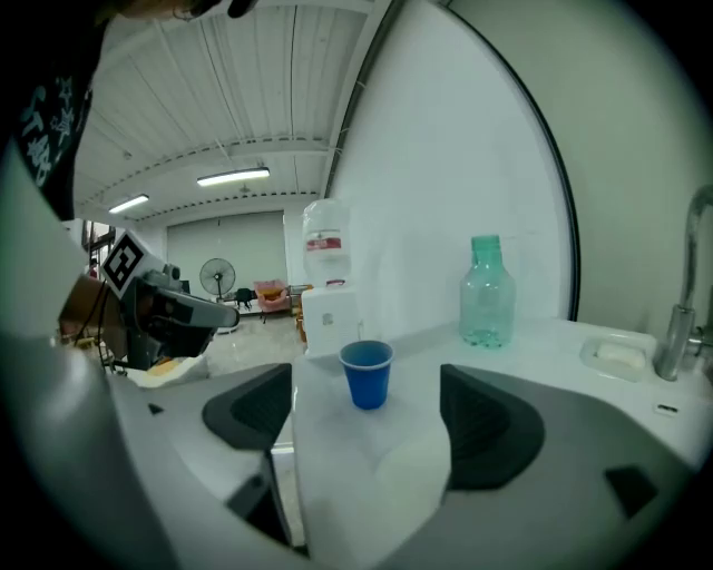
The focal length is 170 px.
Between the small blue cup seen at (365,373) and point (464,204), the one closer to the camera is the small blue cup seen at (365,373).
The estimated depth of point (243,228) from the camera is 350.9 cm.
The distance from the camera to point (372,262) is 134.8 cm.
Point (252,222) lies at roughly 355.9 cm from the camera.
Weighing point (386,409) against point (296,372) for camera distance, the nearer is point (386,409).
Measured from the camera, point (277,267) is 381.9 cm away.
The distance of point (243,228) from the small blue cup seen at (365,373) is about 459.5 cm.
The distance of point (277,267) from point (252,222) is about 130.6 cm.
